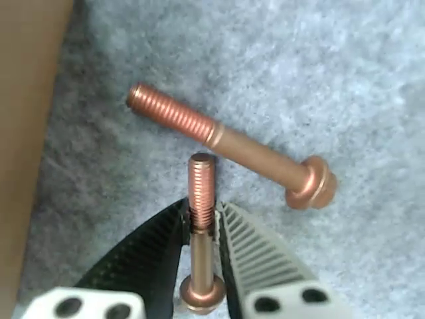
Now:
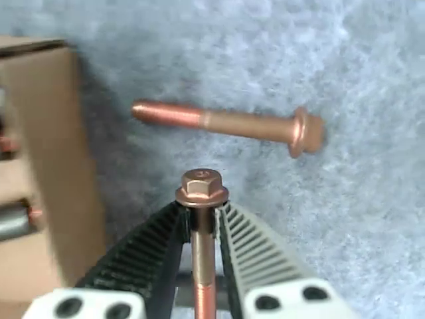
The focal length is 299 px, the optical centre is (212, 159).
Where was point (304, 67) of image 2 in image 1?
[341, 117]
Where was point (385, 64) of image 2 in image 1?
[412, 143]
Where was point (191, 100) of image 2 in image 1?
[204, 105]
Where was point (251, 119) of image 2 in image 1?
[266, 155]
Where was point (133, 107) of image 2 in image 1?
[133, 92]
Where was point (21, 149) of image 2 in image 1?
out of view
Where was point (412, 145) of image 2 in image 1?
[392, 221]
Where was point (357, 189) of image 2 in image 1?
[326, 245]
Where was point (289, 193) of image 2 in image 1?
hidden
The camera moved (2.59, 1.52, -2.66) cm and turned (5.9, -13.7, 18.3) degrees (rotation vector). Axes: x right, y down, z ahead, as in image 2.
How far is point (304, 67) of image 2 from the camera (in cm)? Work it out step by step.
Match in image 1: (341, 117)
Lens distortion: small
Without the rotation = (341, 117) rotated by (-5.9, 13.7, -18.3) degrees = (414, 89)
Disparity in x = 414 - 304 = 110 px
Pixels from centre = 414 - 212 = 202 px
Depth = (focal length * move right - pixels from centre * move ahead) / disparity = (299 * 2.59 - 202 * (-2.66)) / 110 = (774.41 - (-537.32)) / 110 = 1311.73 / 110 = 11.9 cm
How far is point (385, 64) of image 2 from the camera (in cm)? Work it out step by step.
Match in image 1: (412, 143)
Lens distortion: small
Without the rotation = (412, 143) rotated by (-5.9, 13.7, -18.3) degrees = (518, 86)
Disparity in x = 518 - 385 = 133 px
Pixels from centre = 518 - 212 = 306 px
Depth = (focal length * move right - pixels from centre * move ahead) / disparity = (299 * 2.59 - 306 * (-2.66)) / 133 = (774.41 - (-813.96)) / 133 = 1588.37 / 133 = 11.9 cm
